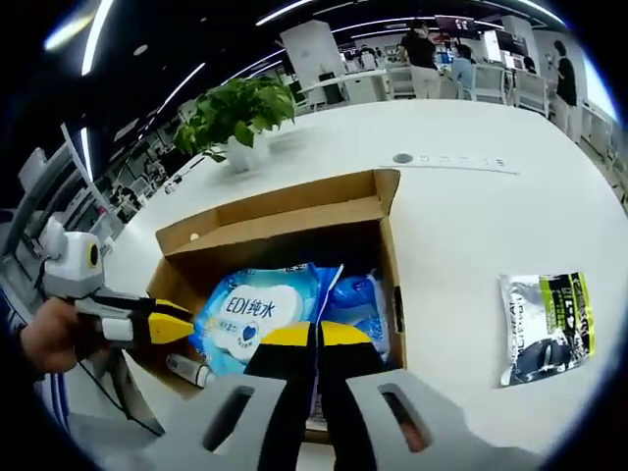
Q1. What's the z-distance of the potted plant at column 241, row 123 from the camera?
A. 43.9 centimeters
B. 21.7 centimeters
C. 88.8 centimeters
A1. A. 43.9 centimeters

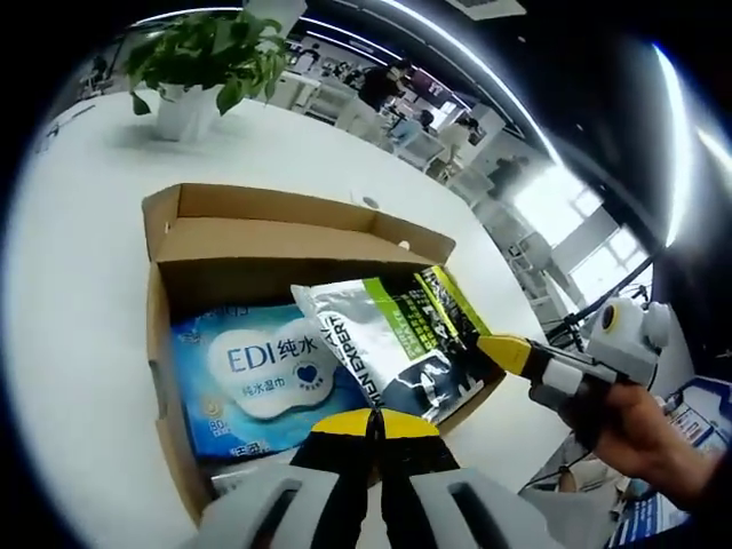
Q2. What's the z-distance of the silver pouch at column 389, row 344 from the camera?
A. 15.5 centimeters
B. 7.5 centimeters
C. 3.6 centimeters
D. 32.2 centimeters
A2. A. 15.5 centimeters

